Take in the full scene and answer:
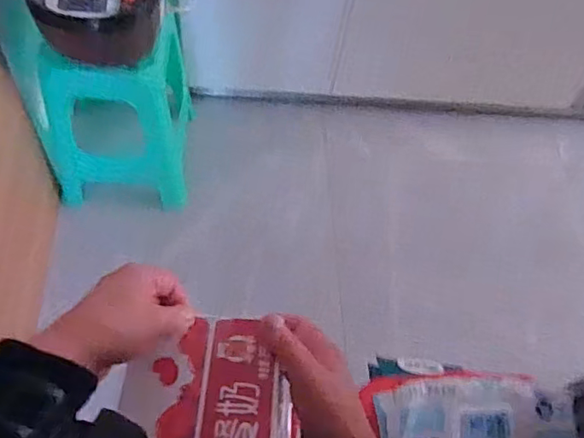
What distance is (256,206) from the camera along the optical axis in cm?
163.4

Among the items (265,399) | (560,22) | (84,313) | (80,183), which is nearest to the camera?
(84,313)

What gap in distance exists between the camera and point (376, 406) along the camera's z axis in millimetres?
782

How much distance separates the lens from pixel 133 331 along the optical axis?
37.3 cm

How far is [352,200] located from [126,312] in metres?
1.323

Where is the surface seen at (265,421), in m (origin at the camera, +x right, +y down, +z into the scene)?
(-0.019, 0.146, 0.388)

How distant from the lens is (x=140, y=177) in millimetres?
1587

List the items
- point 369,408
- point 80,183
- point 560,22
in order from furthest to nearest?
1. point 560,22
2. point 80,183
3. point 369,408

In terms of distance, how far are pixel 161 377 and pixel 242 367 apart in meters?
0.060

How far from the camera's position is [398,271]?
155.7 cm

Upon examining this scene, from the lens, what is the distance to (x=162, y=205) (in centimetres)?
159.9

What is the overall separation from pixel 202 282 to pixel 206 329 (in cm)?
116.9

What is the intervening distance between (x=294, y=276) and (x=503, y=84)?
0.987m

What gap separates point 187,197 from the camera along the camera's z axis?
161.2cm

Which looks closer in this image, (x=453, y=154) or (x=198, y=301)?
(x=198, y=301)

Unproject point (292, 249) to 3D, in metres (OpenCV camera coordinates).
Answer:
(0.001, 0.090, 1.586)

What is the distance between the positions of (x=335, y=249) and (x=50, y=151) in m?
0.803

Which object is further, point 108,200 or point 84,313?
point 108,200

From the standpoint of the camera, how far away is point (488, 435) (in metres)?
0.777

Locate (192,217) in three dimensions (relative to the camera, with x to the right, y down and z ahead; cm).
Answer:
(-29.0, -0.4, 161.3)

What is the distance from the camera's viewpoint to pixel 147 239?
62.41 inches

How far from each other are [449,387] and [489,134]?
1.418 metres

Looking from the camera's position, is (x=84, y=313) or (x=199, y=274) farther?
(x=199, y=274)
